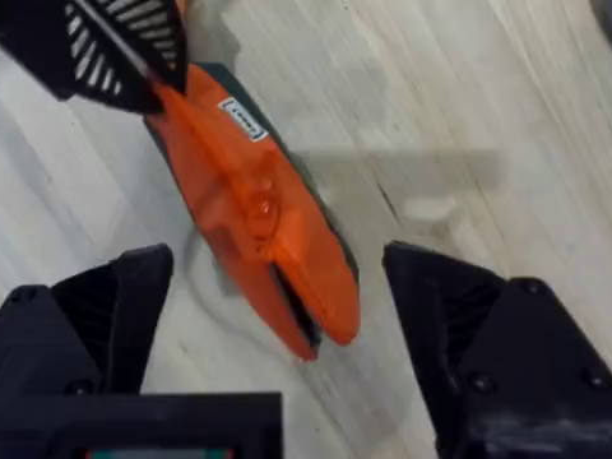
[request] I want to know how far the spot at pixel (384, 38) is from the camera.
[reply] 359 mm.
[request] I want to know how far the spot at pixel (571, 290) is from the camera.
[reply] 386 mm.
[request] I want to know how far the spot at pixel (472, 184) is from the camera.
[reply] 374 mm.
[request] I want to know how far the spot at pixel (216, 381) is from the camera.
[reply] 400 mm.
